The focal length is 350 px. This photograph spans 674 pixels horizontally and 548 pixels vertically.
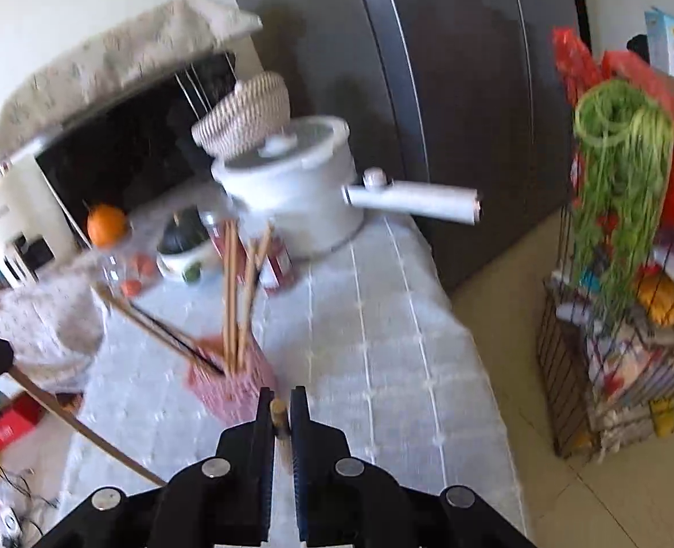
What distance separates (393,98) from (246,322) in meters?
0.482

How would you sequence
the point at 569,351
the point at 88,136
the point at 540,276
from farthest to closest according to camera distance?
the point at 540,276
the point at 88,136
the point at 569,351

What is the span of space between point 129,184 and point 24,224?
0.928 ft

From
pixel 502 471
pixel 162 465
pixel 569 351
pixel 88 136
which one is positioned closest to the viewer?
pixel 502 471

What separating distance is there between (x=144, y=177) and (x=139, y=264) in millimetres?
192

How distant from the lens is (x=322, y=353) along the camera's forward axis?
45.3 cm

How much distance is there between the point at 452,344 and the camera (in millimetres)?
418

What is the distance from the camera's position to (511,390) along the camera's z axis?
662 millimetres

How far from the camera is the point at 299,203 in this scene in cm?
52.1

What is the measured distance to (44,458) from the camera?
699 millimetres

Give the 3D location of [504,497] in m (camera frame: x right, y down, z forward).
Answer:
(0.171, 0.204, 0.262)

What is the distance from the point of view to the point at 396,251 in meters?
0.566

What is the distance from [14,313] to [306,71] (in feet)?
3.071

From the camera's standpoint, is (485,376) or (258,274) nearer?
(258,274)

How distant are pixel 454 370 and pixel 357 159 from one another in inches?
22.67

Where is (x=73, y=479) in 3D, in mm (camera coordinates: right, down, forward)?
(-379, 297, 343)

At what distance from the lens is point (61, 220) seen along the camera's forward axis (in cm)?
64.8

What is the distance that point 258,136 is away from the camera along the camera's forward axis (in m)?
0.509

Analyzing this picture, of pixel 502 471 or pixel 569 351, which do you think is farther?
pixel 569 351

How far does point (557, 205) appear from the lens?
104.0cm

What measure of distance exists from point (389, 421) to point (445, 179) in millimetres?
484

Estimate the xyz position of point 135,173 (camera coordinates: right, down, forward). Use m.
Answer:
(-0.411, -0.224, 0.633)
